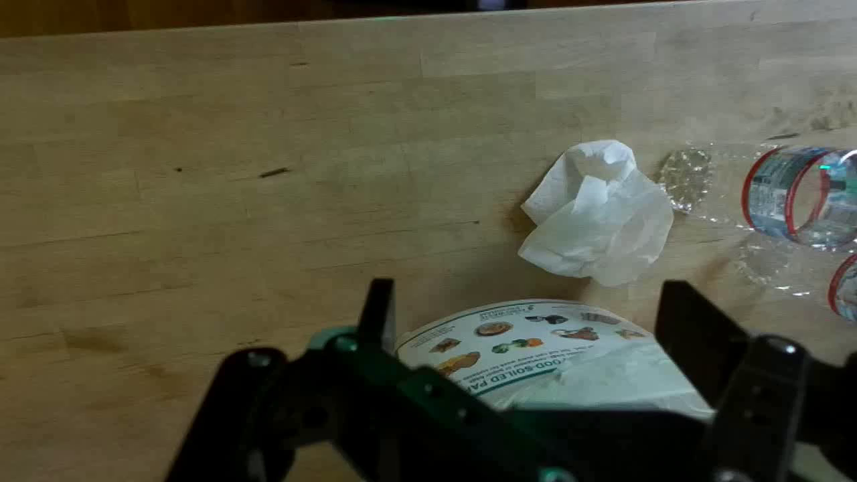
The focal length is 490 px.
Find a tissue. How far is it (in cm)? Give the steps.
Position in the image: (599, 209)
Edges: (544, 178), (653, 262)
Span in pixels = √((653 - 544)² + (262 - 178)²) = 138 px
True span ≈ 11.2 cm
Depth = focal length · true span / span in pixels = 490 · 11.2 / 138 = 39.8 cm
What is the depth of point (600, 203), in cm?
38.3
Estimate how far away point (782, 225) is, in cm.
31.0
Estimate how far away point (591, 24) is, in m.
0.382
